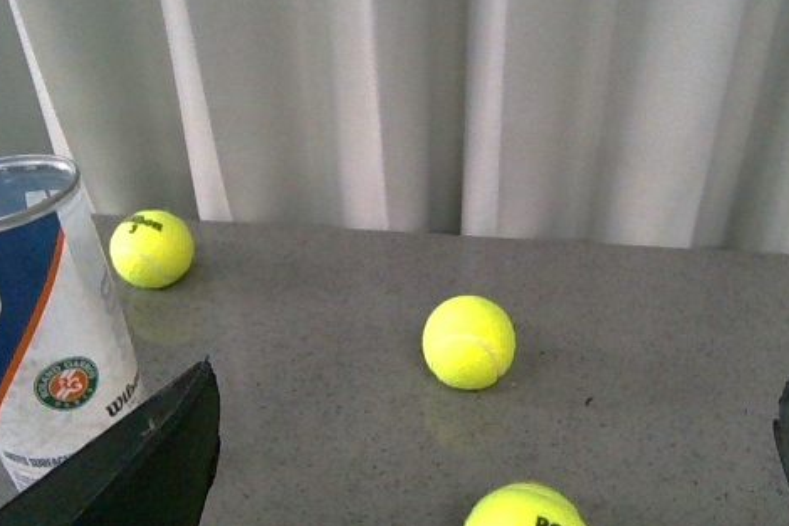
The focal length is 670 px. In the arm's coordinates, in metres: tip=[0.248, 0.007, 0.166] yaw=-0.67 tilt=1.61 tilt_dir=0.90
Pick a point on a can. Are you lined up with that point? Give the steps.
Can: at (20, 311)
Where the gripper would land if lowered vertically: below the image
Error right in the image: about -0.190 m
Error up in the image: about 0.161 m
Image right, in the arm's axes = (cos(yaw), sin(yaw)) = (cos(-0.67), sin(-0.67)) = (0.784, -0.621)
Image up, in the arm's axes = (-sin(yaw), cos(yaw)) = (0.621, 0.784)
Move = error right * image right + error up * image up = -0.190 * (0.784, -0.621) + 0.161 * (0.621, 0.784) = (-0.049, 0.244) m
Target = tip + move = (0.248, 0.007) + (-0.049, 0.244) = (0.199, 0.251) m
Length of the move = sqrt((-0.049)^2 + 0.244^2) = 0.249 m
Lined up (within 0.02 m)? 0.249 >= 0.02, so no
